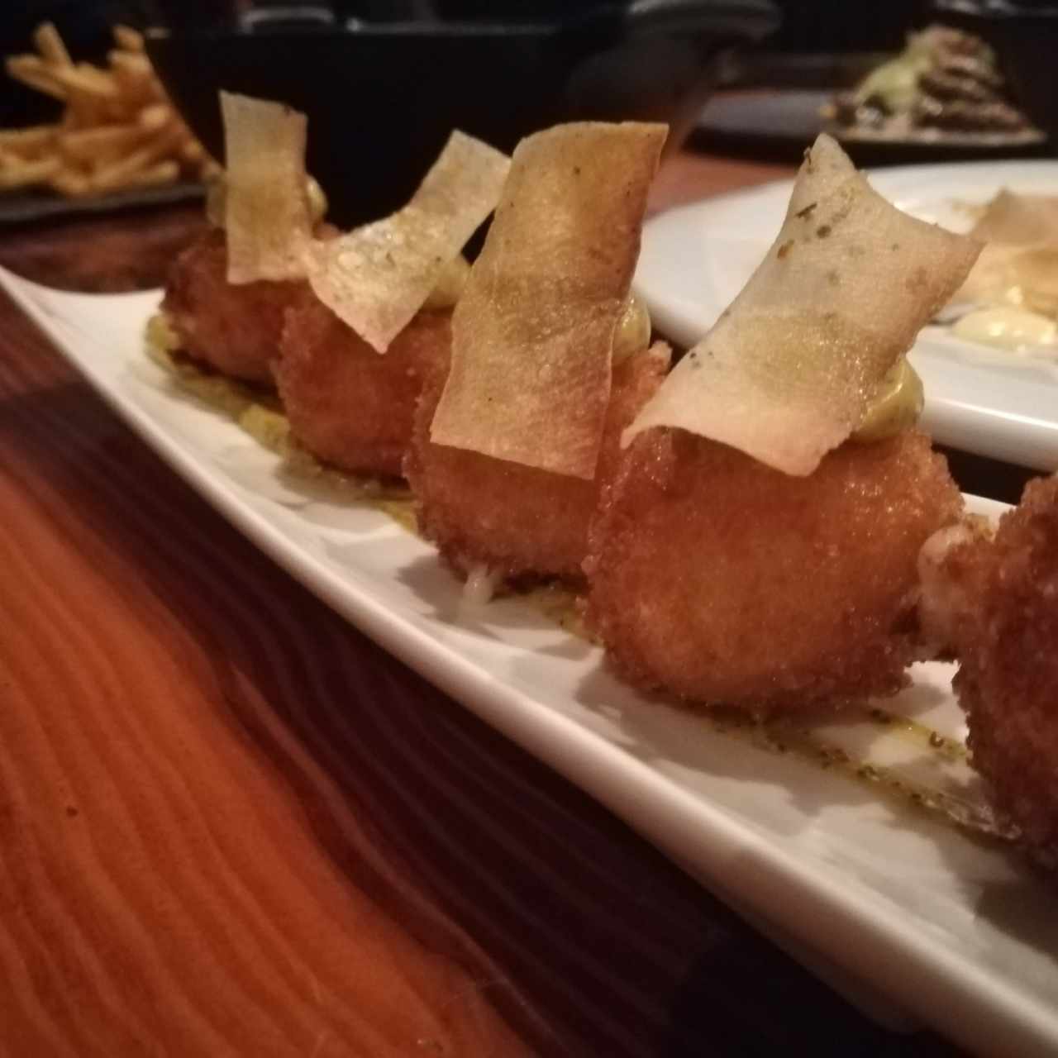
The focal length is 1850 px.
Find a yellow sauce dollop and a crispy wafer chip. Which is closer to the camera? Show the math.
Yellow sauce dollop: at (893, 405), depth ~ 22.9 cm
Crispy wafer chip: at (548, 299), depth ~ 25.7 cm
Comparison: 22.9 < 25.7
Closer: yellow sauce dollop
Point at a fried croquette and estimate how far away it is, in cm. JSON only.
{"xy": [763, 569], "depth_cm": 22.9}
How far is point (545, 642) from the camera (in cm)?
25.0
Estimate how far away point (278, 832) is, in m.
0.232
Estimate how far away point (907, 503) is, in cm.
23.2
